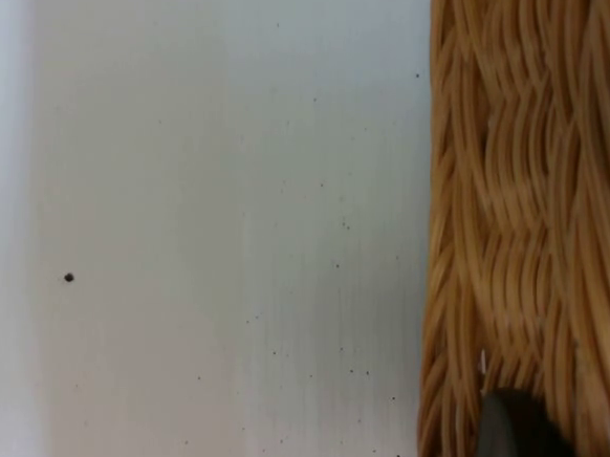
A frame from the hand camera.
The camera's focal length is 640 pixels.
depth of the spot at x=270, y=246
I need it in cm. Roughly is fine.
I'd say 20 cm.
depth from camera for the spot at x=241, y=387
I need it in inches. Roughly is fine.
The spot at x=241, y=387 sits about 8 in away.
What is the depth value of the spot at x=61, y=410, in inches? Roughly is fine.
It's about 7 in away.
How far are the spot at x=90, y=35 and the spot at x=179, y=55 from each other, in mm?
About 25 mm apart.
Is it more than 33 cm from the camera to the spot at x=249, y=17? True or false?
false
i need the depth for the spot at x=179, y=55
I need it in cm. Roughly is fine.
Close to 19 cm.
